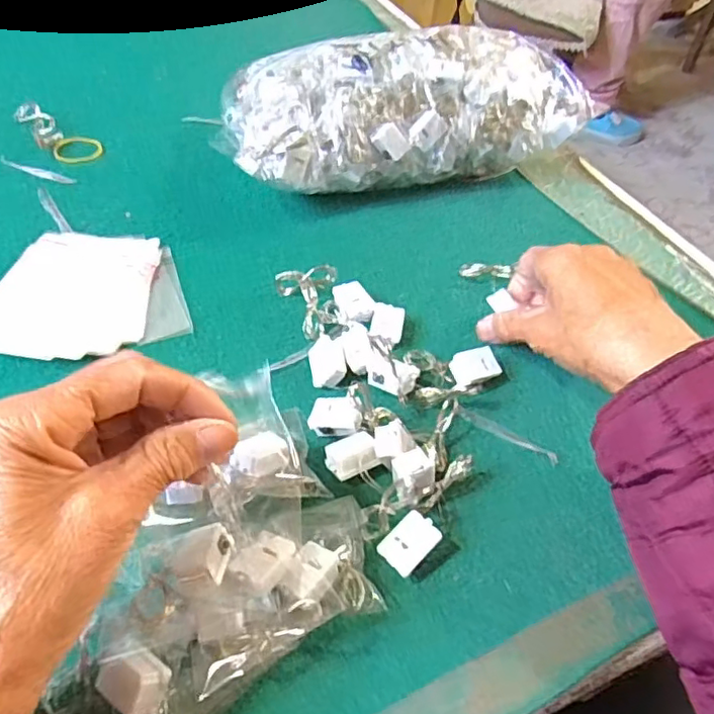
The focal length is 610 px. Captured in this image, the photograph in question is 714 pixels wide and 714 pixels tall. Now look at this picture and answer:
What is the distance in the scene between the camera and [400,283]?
1.405ft

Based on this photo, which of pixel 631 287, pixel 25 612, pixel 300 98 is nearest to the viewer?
pixel 25 612

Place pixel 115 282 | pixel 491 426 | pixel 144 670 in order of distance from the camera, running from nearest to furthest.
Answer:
1. pixel 144 670
2. pixel 491 426
3. pixel 115 282

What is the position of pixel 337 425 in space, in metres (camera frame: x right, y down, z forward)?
(-0.011, 0.038, 0.338)

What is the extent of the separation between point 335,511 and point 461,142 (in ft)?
1.02

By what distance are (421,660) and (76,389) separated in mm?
187

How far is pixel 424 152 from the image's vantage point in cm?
47.4

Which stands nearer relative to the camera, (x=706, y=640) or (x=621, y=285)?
(x=706, y=640)

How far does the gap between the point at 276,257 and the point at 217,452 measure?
0.23 metres

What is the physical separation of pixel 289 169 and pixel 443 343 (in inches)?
6.72

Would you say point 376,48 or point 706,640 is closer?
point 706,640

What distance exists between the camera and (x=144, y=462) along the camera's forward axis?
21.8cm

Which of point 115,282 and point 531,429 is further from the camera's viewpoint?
point 115,282

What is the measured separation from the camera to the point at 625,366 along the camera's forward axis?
0.29 meters

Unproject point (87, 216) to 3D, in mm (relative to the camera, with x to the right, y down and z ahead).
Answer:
(-198, -103, 452)

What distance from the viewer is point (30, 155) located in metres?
0.50

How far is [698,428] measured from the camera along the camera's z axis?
259 mm

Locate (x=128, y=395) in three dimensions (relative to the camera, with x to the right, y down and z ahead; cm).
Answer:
(-8.0, 1.4, 21.6)

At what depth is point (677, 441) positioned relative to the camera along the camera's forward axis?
0.26 meters

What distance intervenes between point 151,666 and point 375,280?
10.77 inches

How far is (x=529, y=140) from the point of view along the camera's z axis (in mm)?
489

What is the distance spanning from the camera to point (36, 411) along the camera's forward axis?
198mm

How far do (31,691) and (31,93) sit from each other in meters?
0.55
